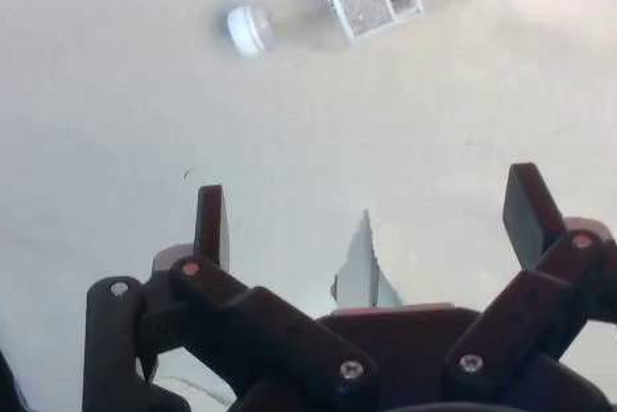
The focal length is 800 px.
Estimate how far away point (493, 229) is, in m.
0.70
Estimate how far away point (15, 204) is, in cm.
68.4
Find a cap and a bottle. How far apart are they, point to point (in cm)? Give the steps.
Cap: at (248, 24), depth ≈ 51.5 cm
Bottle: at (313, 17), depth ≈ 56.0 cm
Offset in the image plane ≈ 4.8 cm
Depth offset = 56.0 - 51.5 = 4.5 cm
Distance = sqrt(offset in the image plane^2 + depth offset^2) = sqrt(4.8^2 + 4.5^2) = 6.6 cm
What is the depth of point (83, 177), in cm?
66.2
